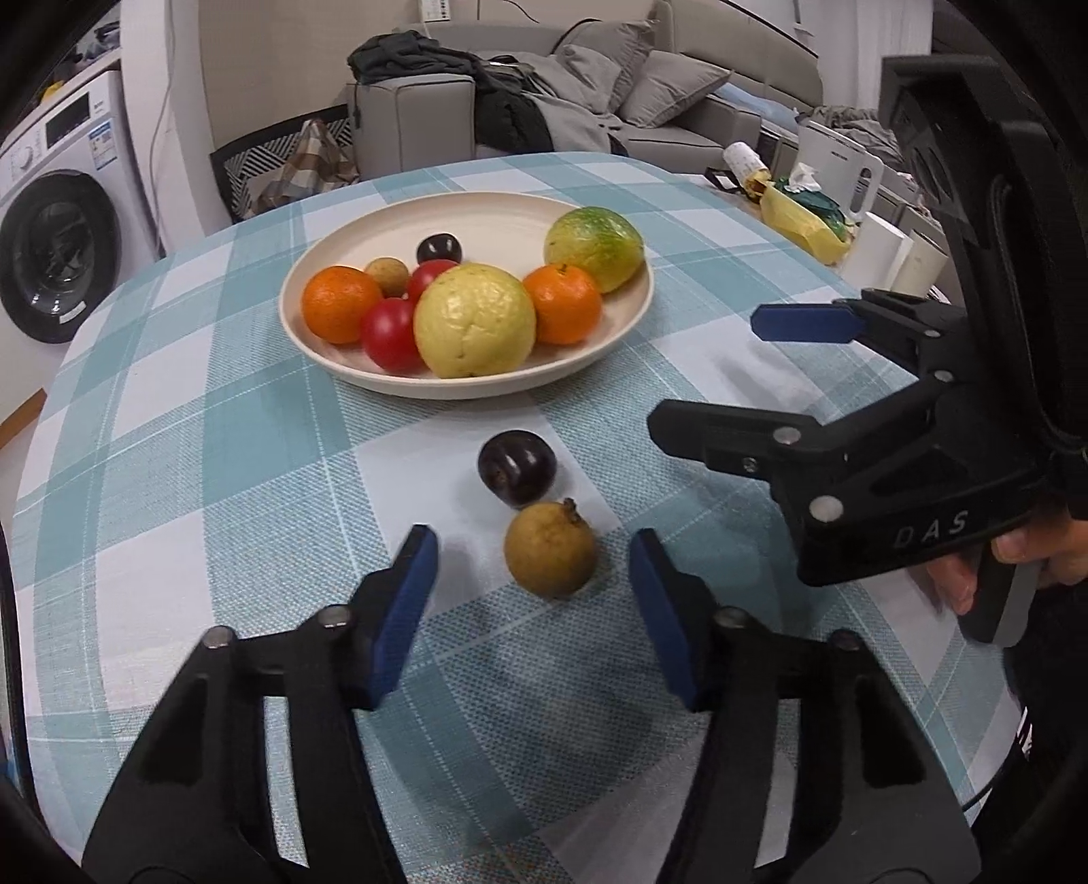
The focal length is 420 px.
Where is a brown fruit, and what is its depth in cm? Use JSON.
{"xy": [549, 547], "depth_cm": 10.9}
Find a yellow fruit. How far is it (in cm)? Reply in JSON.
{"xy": [474, 326], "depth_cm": 14.0}
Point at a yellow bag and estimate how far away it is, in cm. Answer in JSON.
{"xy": [783, 216], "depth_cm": 50.0}
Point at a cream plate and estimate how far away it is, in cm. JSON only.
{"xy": [500, 228], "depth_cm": 26.3}
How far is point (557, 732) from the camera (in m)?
0.10
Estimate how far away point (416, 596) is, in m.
0.09
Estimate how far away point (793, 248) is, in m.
0.33
